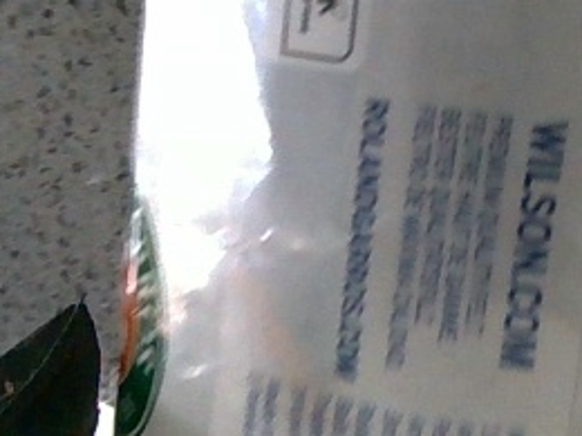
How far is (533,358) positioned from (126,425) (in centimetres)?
3.9

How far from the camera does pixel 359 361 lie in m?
0.076

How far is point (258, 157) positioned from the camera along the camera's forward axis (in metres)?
0.076

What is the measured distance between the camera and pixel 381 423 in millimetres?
76

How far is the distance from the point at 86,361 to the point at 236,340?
0.029 meters

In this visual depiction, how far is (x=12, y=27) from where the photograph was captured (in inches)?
6.54

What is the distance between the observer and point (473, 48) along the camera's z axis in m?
0.067

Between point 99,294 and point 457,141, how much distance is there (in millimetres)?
111

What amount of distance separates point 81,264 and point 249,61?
0.101 m

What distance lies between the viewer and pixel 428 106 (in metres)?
0.069

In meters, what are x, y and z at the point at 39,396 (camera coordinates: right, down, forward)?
(-0.024, 0.017, 0.089)

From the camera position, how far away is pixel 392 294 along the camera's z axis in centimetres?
7.4

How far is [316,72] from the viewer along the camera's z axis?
73 mm

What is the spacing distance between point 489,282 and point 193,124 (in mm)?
29

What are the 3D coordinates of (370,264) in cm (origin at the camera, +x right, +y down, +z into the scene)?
(0.7, 0.4, 7.4)

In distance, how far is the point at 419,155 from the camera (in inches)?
2.78

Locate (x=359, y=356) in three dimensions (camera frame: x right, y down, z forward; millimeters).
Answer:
(6, 11, 76)

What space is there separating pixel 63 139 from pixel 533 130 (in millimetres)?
114
